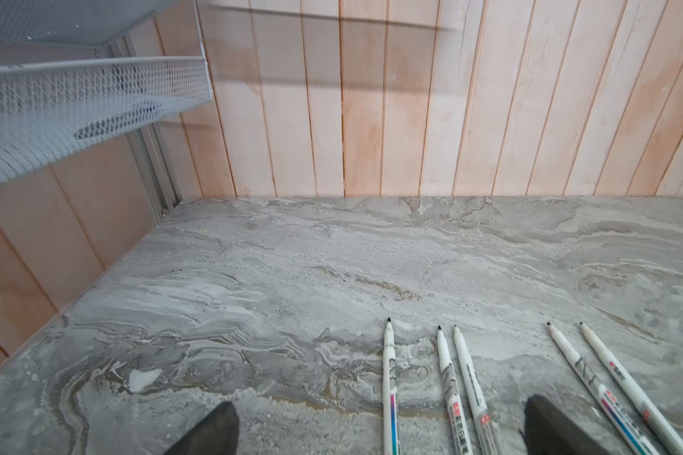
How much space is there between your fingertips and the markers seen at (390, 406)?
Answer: 0.107 m
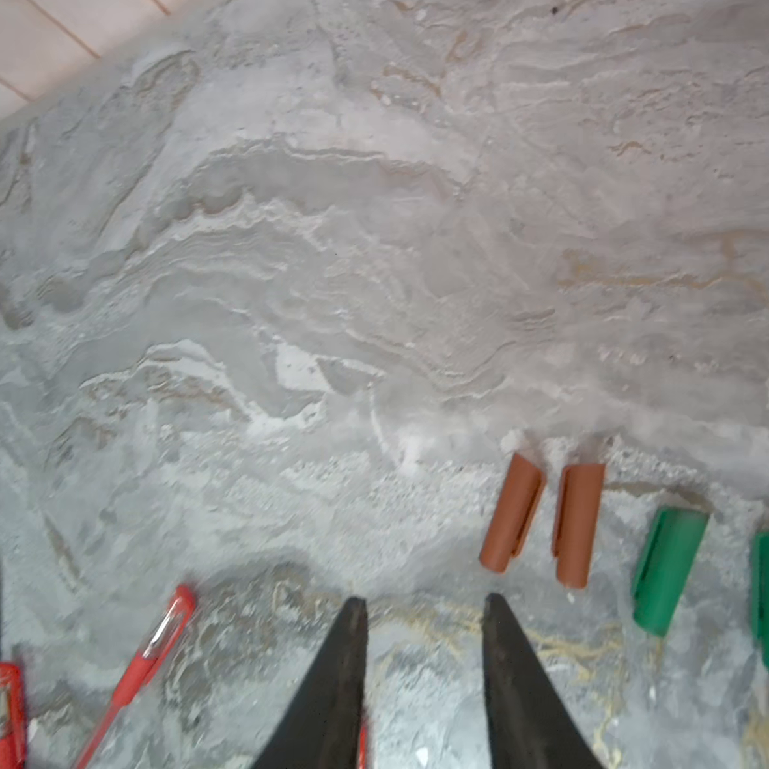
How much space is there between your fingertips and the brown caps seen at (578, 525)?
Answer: 0.084 m
